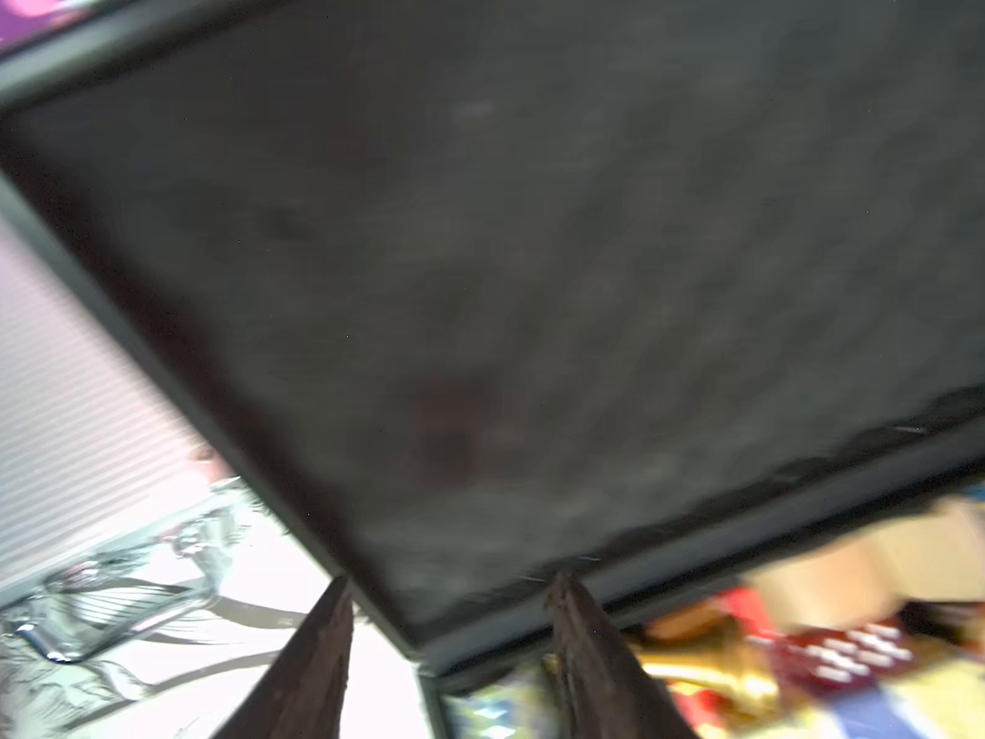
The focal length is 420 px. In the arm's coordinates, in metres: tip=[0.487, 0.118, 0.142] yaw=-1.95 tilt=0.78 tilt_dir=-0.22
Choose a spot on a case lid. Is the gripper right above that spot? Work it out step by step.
Case lid: at (513, 287)
Where the gripper would land: (484, 560)
Offset right in the picture ~ 0.015 m
Offset up in the picture ~ 0.068 m
Picture right, in the arm's axes = (cos(yaw), sin(yaw)) = (cos(-1.95), sin(-1.95)) = (-0.370, -0.929)
Picture up, in the arm's axes = (-sin(yaw), cos(yaw)) = (0.929, -0.370)
Move = offset right * picture right + offset up * picture up = 0.015 * (-0.370, -0.929) + 0.068 * (0.929, -0.370) = (0.058, -0.039) m
Goal = tip + move = (0.487, 0.118) + (0.058, -0.039) = (0.545, 0.079) m
Distance to move = sqrt(0.058**2 + (-0.039)**2) = 0.070 m
Lined up (within 0.02 m)? 0.070 >= 0.02, so no
